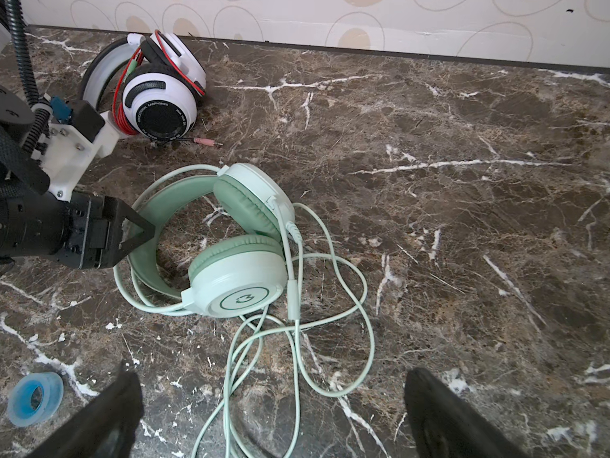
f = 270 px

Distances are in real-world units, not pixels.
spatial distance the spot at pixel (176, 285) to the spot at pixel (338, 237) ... 21.6 centimetres
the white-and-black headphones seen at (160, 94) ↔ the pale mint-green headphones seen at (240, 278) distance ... 27.1 centimetres
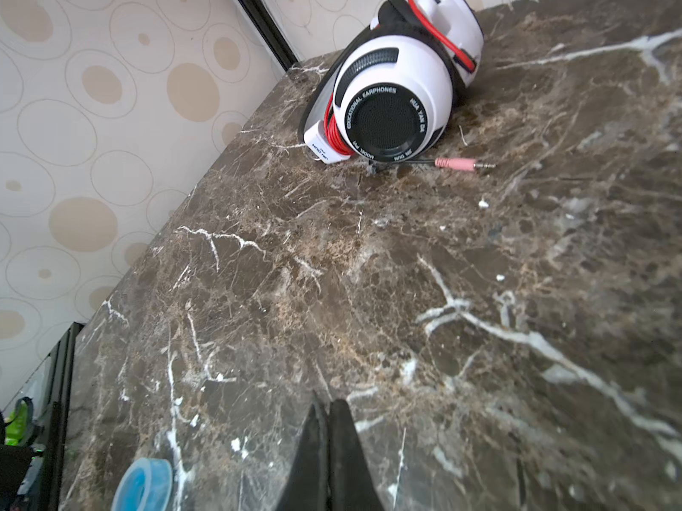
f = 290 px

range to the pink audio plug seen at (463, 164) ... 22.9 centimetres
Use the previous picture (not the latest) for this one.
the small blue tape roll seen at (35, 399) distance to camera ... 28.3 centimetres
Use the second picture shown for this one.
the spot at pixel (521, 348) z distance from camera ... 15.5 centimetres
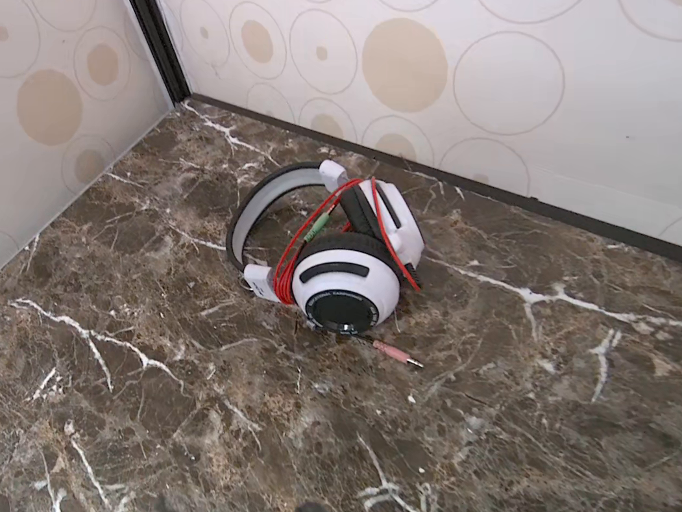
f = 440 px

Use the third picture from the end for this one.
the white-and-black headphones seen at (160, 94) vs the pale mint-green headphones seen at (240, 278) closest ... the pale mint-green headphones
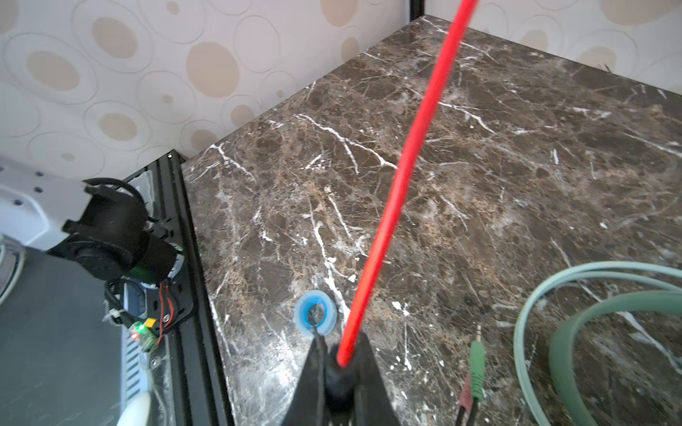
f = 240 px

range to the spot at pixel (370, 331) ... 27.6 centimetres
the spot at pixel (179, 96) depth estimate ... 51.9 centimetres
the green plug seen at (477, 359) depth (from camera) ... 23.2 centimetres
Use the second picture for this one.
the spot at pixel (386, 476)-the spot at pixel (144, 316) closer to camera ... the spot at pixel (386, 476)
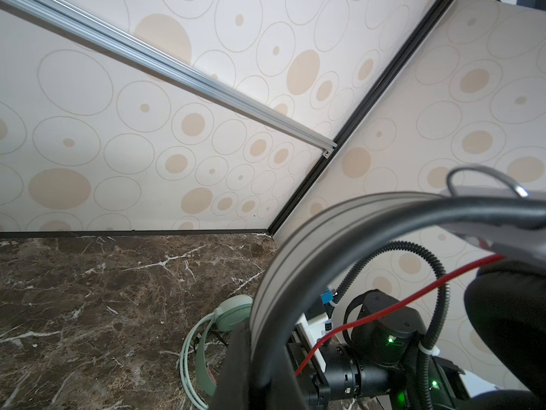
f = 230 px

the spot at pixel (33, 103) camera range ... 35.1 centimetres
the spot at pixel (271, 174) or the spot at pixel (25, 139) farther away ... the spot at pixel (271, 174)
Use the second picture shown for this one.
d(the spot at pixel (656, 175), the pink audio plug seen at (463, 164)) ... 10.4 centimetres
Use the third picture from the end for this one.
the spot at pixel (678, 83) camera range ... 42.6 centimetres
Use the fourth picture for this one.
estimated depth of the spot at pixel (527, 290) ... 25.9 centimetres
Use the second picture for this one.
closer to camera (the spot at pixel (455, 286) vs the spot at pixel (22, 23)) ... the spot at pixel (455, 286)
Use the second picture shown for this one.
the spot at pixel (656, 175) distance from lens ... 16.2 centimetres
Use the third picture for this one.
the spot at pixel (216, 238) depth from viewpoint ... 54.5 centimetres
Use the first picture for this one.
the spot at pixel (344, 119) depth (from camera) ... 42.3 centimetres
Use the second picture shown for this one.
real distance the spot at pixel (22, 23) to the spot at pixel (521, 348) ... 76.2 centimetres
